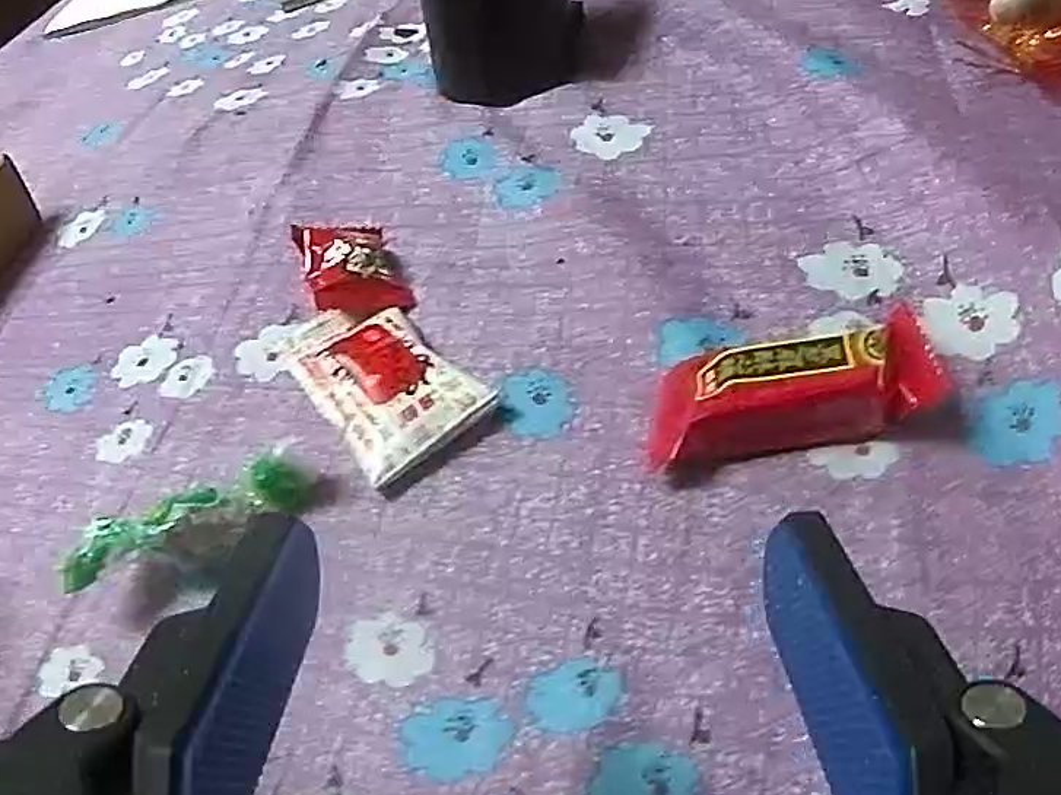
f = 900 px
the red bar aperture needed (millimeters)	26
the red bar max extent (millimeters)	69
